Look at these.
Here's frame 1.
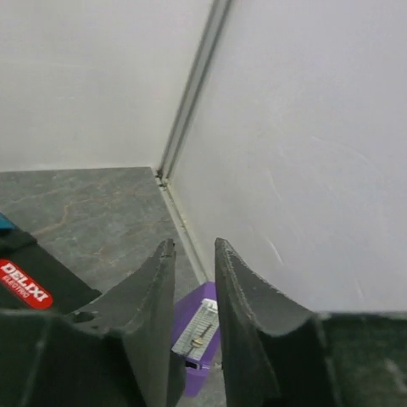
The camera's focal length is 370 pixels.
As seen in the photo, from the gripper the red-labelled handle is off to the left.
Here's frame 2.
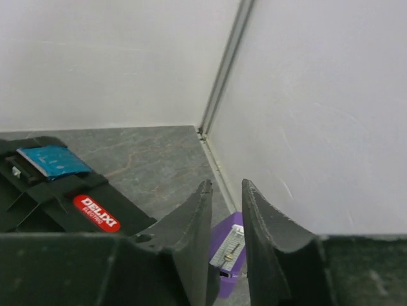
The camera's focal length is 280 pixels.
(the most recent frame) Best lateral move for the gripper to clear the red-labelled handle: right.
